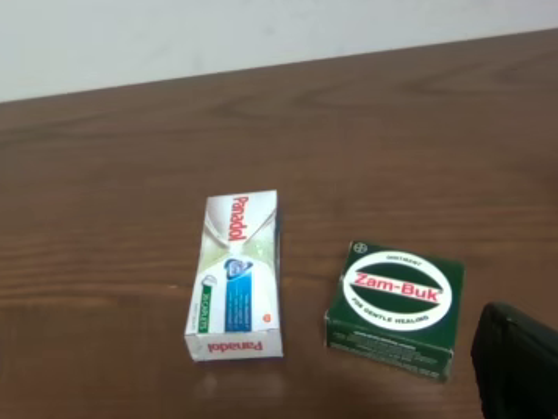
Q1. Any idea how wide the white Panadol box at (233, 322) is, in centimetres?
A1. About 4.7 centimetres.

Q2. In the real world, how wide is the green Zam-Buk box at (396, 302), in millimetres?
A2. About 61 millimetres.

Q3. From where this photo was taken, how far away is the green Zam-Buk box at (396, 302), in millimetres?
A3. About 264 millimetres.

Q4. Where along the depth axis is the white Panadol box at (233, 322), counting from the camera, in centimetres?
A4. About 26.8 centimetres.

